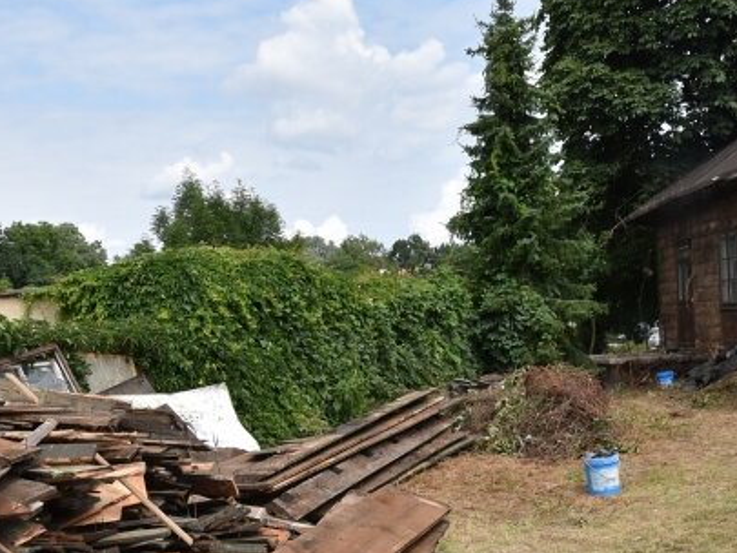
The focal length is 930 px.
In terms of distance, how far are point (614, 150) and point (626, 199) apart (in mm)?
1271

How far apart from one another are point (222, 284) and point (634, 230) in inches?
577

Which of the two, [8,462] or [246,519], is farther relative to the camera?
[246,519]

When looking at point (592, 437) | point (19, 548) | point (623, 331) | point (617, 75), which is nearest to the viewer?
point (19, 548)

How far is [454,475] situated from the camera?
10158 mm

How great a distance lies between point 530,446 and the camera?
11.0 metres

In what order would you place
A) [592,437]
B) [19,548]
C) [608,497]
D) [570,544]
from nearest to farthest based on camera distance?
[19,548]
[570,544]
[608,497]
[592,437]

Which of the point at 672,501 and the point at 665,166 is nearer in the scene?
the point at 672,501

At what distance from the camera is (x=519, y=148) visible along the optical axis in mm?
16979

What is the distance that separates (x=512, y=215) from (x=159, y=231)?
39.9 metres

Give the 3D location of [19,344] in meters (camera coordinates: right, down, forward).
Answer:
(-3.52, 0.70, 9.47)

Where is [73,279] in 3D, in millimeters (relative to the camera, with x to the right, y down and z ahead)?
(-3665, 49, 11736)

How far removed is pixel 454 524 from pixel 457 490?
148 cm

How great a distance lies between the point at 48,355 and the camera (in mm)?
9730

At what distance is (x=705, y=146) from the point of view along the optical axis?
73.0 feet

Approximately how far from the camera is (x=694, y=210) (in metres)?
19.1

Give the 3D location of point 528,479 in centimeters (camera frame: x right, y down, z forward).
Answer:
(172, 218, 982)

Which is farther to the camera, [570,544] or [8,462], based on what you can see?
[570,544]

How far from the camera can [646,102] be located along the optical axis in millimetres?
21117

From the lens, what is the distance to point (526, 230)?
16.4 m

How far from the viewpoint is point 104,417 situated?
7171mm

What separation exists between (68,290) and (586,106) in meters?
13.9

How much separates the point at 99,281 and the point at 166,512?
5.21 m
